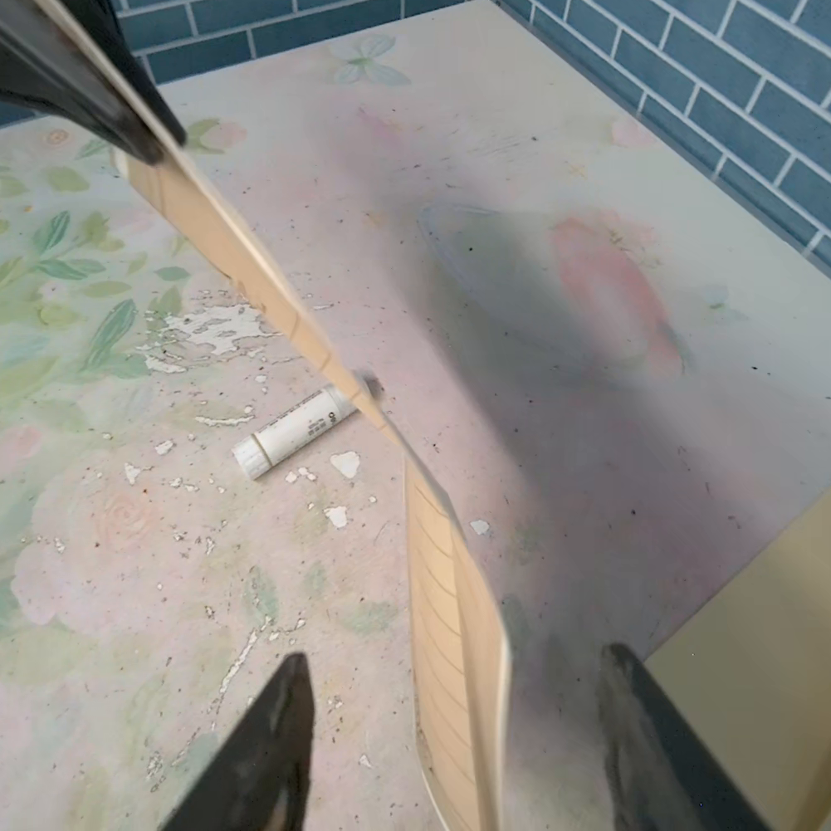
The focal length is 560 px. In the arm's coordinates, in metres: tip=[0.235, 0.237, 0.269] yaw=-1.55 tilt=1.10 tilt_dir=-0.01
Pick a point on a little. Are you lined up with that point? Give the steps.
Little: at (819, 612)
Where the gripper would land, going straight down: (408, 760)
Error right in the picture ≈ 0.260 m
Error up in the picture ≈ 0.074 m
Picture right, in the arm's axes = (cos(yaw), sin(yaw)) = (cos(-1.55), sin(-1.55)) = (0.021, -1.000)
Picture up, in the arm's axes = (-sin(yaw), cos(yaw)) = (1.000, 0.021)
Move = error right × picture right + error up × picture up = 0.260 × (0.021, -1.000) + 0.074 × (1.000, 0.021) = (0.079, -0.258) m
Goal = tip + move = (0.235, 0.237) + (0.079, -0.258) = (0.314, -0.021) m
Distance to move = √(0.079² + (-0.258)²) = 0.270 m
Lined up (within 0.02 m)? 0.270 ≥ 0.02, so no
